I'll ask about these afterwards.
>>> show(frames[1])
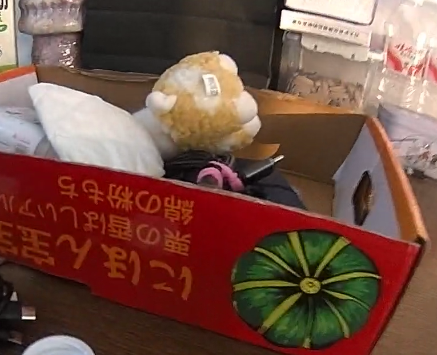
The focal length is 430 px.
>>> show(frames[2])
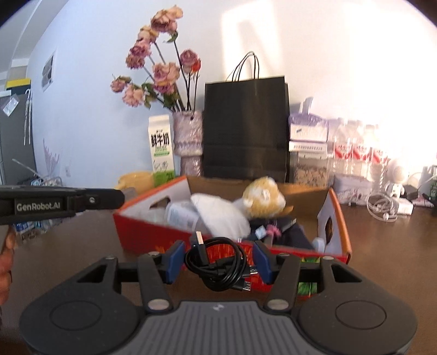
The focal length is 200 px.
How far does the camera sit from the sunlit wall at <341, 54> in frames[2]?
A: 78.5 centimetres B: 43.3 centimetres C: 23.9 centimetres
B
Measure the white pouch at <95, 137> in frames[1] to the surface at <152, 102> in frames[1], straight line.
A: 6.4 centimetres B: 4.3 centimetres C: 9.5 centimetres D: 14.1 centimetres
B
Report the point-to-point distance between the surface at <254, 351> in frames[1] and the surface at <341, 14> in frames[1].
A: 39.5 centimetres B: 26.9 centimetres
A
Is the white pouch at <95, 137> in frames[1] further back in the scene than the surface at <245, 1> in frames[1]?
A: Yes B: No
B
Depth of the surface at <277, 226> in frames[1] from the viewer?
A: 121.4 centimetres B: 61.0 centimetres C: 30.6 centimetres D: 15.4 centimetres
D
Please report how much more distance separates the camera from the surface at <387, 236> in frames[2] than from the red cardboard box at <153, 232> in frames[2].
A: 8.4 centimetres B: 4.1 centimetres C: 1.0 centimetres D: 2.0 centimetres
B
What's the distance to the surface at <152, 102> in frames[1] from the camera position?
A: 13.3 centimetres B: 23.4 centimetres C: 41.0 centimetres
B
